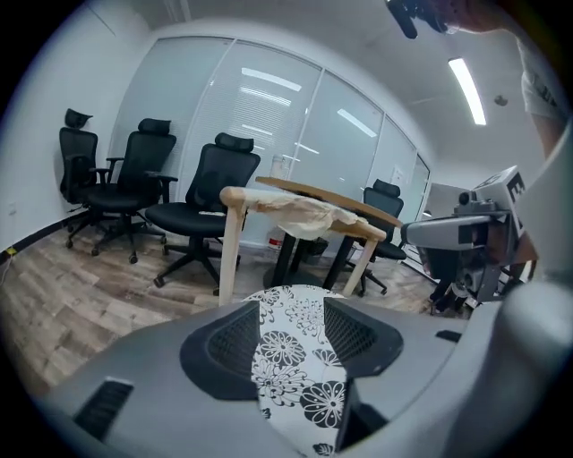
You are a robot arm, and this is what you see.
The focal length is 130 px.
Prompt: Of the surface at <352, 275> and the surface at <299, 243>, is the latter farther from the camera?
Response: Yes

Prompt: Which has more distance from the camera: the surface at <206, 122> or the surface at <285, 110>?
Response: The surface at <285, 110>

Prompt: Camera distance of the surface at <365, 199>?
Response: 56.0 in

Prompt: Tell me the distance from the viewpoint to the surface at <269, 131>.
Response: 45.2 in

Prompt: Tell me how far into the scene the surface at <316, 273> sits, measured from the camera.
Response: 53.6 in

